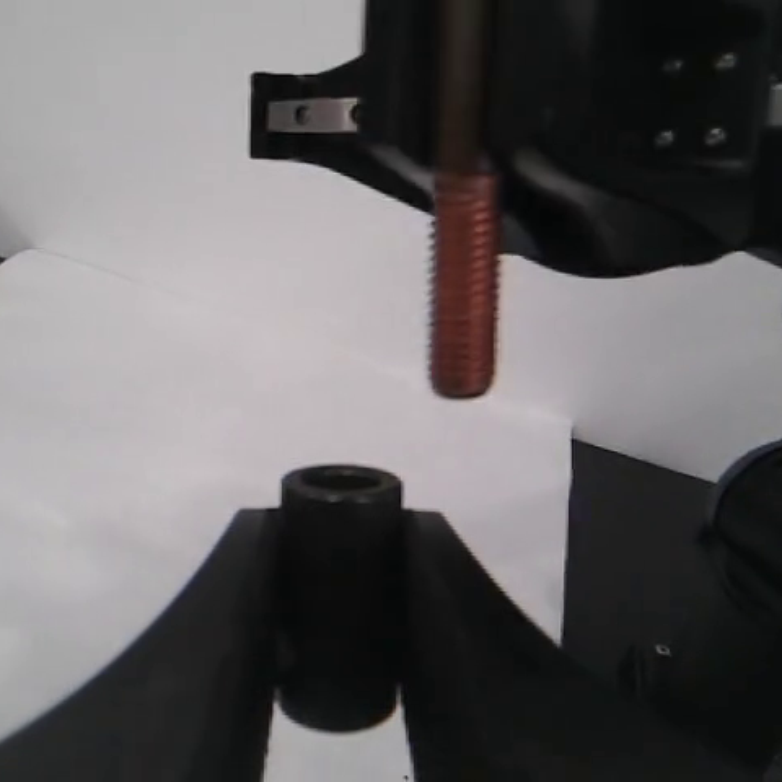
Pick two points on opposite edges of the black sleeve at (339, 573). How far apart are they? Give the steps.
Actual size ≈ 3.6 cm
Opposite edges: (338, 464), (342, 732)
Size in pixels = sqrt((342 - 338)^2 + (732 - 464)^2) = 268 px
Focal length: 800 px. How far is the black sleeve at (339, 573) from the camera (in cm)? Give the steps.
Distance = focal length * actual size / size in pixels = 800 * 3.6 / 268 = 10.7 cm
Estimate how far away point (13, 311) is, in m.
0.700
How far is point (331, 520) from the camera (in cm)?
10.5
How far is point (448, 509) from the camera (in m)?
0.575
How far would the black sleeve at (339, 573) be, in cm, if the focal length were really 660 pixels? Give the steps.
Distance = focal length * actual size / size in pixels = 660 * 3.6 / 268 = 8.9 cm
